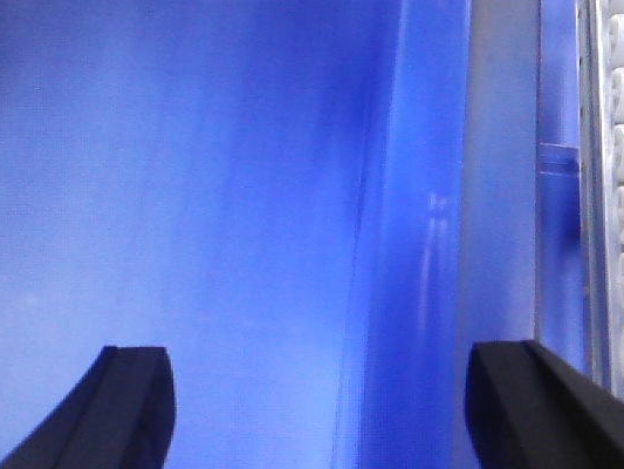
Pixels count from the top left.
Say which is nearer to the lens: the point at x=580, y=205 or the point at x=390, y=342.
The point at x=390, y=342.
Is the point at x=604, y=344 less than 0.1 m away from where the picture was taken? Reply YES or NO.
NO.
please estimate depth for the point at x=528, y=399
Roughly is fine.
0.09 m.
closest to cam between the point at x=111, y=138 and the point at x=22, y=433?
The point at x=22, y=433.
